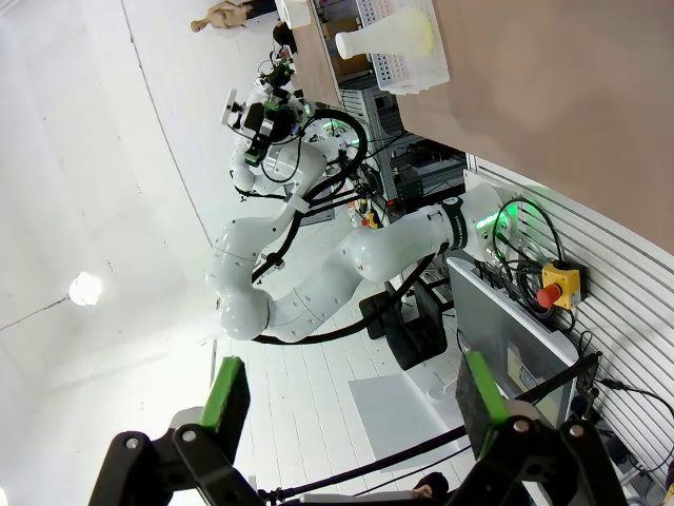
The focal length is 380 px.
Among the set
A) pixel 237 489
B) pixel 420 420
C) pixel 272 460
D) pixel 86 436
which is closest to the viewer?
pixel 237 489

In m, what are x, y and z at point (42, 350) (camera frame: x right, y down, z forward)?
(-4.073, 1.263, 3.982)

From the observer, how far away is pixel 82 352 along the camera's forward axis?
3926 millimetres

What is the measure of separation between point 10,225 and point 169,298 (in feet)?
8.46

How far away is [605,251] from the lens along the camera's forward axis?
1.843 ft

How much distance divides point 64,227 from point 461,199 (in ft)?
16.59

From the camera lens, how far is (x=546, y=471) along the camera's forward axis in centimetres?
9.5

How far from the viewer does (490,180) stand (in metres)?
0.88

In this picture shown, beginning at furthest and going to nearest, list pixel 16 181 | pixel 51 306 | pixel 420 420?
pixel 51 306
pixel 16 181
pixel 420 420

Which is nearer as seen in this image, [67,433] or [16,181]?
[67,433]

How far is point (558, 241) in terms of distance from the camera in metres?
0.69

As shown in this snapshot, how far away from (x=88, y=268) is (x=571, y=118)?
5.42 meters

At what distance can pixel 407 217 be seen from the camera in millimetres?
866

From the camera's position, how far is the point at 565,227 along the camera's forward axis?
0.66 m

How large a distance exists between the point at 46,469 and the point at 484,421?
13.337 ft

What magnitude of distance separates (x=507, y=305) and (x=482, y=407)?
865 mm

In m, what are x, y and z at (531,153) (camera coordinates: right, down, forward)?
(0.281, -0.154, 0.494)

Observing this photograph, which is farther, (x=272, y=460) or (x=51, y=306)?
(x=51, y=306)

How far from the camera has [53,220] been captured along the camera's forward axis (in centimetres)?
398.5

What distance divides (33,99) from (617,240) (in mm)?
5638

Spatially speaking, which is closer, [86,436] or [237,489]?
[237,489]

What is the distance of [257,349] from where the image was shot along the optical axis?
11.046 ft

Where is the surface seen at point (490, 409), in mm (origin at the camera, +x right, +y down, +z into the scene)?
(49, 49, 109)
